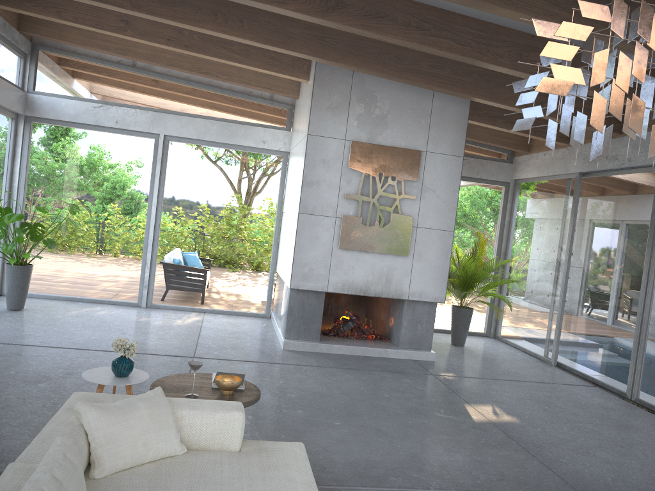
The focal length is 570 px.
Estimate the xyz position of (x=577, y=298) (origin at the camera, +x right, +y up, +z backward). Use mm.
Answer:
(3429, -733, -7786)

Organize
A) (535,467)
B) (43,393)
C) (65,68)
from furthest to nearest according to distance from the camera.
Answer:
(65,68) → (43,393) → (535,467)

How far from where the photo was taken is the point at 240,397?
3.67m

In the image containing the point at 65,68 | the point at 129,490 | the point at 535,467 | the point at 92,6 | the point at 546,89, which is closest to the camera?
the point at 546,89

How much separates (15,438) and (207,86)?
6.27m

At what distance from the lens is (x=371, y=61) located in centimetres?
642

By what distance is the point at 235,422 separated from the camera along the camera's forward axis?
10.5ft

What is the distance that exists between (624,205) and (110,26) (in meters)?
6.71

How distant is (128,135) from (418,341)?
17.3ft

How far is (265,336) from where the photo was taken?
7.70 meters

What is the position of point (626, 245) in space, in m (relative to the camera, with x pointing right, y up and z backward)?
(3.66, 0.00, -6.95)

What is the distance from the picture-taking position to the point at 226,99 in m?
8.85

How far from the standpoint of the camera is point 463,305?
8849mm

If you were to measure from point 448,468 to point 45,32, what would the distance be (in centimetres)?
759

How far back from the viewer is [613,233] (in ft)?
23.7

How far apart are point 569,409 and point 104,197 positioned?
6.95 metres

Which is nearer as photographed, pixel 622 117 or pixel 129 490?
pixel 129 490

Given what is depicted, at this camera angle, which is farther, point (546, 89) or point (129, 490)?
point (129, 490)

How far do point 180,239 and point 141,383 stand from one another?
4.05m

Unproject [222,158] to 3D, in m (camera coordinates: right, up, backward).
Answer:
(-1.64, 1.36, -8.90)

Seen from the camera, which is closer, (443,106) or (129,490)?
(129,490)

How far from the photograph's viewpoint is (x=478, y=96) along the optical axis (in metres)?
6.66

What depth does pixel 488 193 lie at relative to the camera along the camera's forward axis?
9688 millimetres
